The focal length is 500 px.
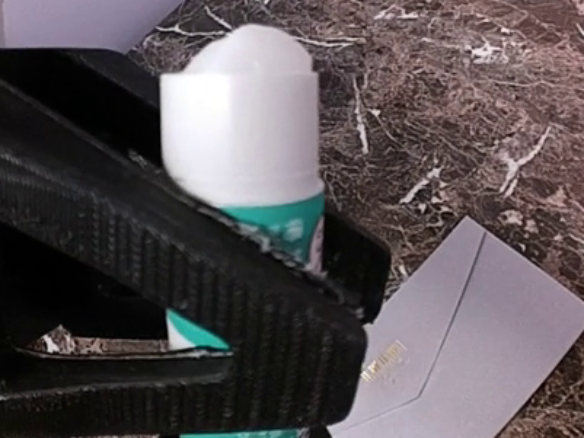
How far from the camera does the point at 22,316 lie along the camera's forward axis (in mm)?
99

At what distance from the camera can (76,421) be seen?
0.203ft

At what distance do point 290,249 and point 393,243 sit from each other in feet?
0.926

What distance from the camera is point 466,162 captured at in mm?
348

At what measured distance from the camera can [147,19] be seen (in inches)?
23.85

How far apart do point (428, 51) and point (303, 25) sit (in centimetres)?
14.2

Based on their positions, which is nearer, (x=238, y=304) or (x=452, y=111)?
(x=238, y=304)

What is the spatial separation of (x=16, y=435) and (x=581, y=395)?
0.286m

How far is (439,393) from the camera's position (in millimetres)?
276

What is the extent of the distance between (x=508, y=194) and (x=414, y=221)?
7.0 centimetres

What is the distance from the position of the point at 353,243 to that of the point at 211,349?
3.4 centimetres

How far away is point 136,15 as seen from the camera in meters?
0.590

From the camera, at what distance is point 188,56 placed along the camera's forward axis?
1.728ft

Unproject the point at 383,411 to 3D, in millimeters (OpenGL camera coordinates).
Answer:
(56, -115, -282)

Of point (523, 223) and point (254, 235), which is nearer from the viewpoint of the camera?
point (254, 235)

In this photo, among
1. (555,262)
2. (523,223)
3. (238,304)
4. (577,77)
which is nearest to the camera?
(238,304)

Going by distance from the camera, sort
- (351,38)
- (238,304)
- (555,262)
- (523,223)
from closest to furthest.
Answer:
1. (238,304)
2. (555,262)
3. (523,223)
4. (351,38)

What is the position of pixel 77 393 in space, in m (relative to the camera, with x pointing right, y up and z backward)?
(-0.028, -0.024, -0.061)

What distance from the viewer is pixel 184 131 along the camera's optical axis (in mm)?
60

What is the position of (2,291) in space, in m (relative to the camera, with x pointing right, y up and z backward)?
(-0.047, -0.013, -0.072)

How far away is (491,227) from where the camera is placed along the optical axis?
0.317 m

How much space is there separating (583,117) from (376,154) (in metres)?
0.166

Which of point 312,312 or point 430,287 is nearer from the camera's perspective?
point 312,312
